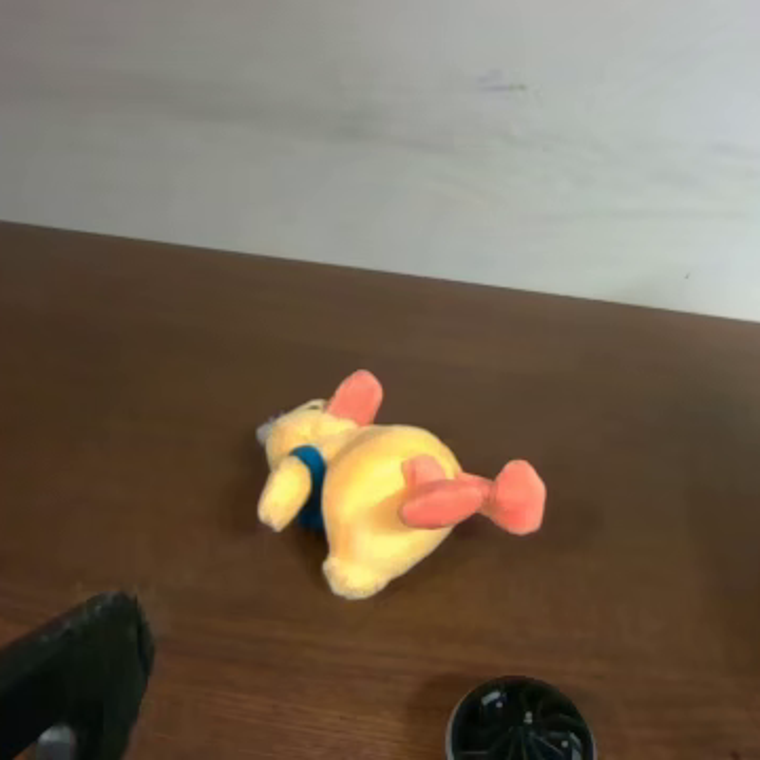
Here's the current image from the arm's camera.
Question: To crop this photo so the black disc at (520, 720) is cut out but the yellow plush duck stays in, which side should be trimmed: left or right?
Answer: right

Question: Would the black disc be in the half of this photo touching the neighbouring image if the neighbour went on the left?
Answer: no

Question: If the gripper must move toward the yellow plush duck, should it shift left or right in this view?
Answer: left

